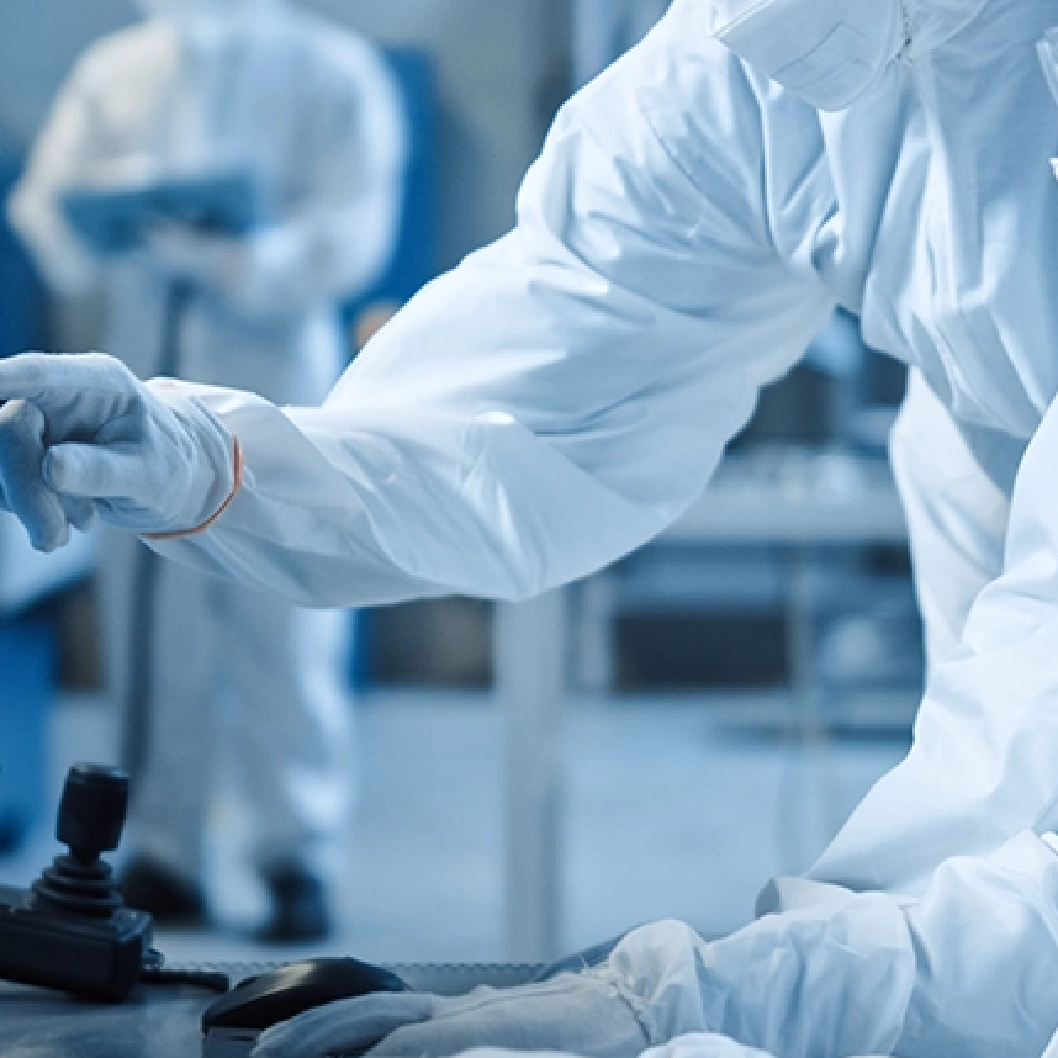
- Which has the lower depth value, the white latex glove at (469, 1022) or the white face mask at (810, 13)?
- The white latex glove is closer.
